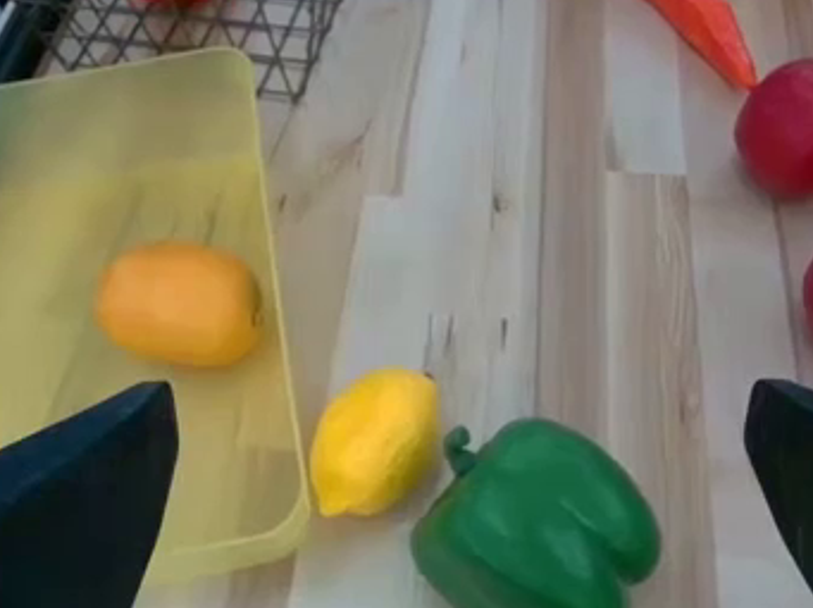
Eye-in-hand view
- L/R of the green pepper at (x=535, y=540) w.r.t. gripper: right
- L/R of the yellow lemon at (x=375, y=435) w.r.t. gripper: left
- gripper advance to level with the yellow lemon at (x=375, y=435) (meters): 0.18
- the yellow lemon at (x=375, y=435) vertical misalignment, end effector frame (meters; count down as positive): 0.11
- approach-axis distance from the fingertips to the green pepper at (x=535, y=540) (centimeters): 12
